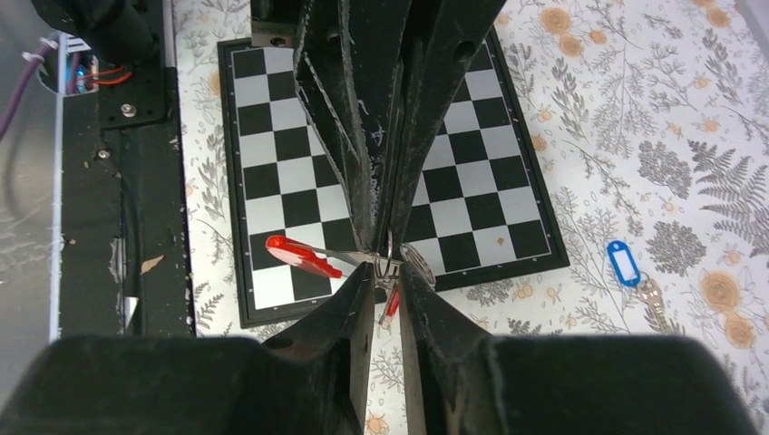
Q1. What is the 3D position of the blue-tagged key relative to the camera, given as x, y, z in m with axes x right, y down, z forward?
A1. (0.243, 0.049, 0.398)

